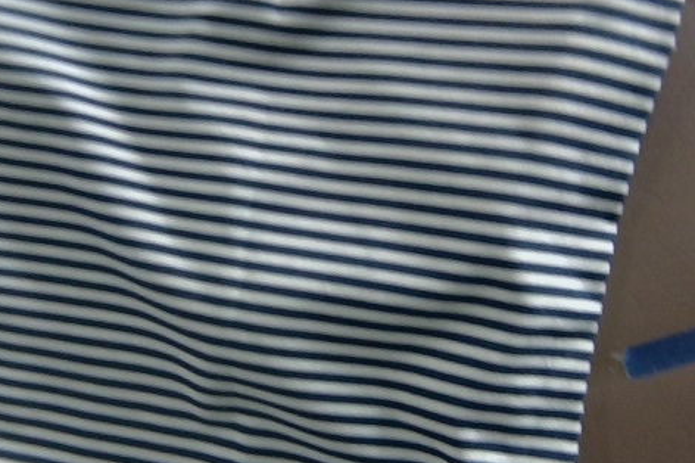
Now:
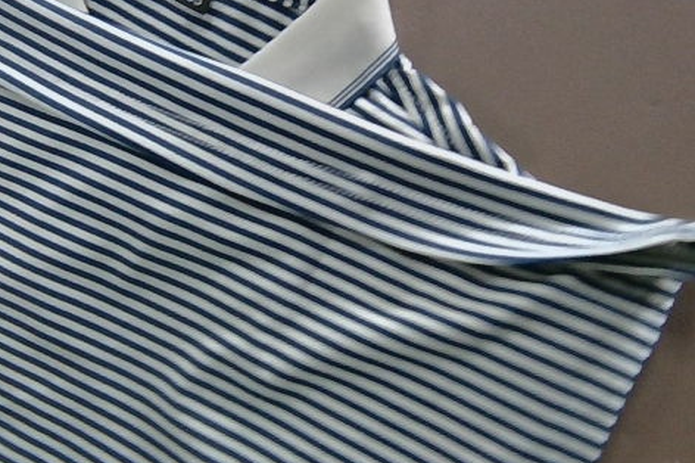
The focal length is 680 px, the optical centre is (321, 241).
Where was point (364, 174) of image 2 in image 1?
out of view
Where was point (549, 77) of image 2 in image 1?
out of view
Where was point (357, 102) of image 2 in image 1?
out of view
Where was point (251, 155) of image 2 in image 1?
out of view
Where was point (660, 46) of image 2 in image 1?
out of view
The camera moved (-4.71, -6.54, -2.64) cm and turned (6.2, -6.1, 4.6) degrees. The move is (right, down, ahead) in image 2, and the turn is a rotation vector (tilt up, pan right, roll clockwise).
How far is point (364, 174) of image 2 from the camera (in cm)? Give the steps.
Match in image 1: out of view, so can't triangulate
Depth ~ 26.0 cm
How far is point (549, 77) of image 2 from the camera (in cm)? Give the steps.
Match in image 1: out of view, so can't triangulate
Depth ~ 25.7 cm
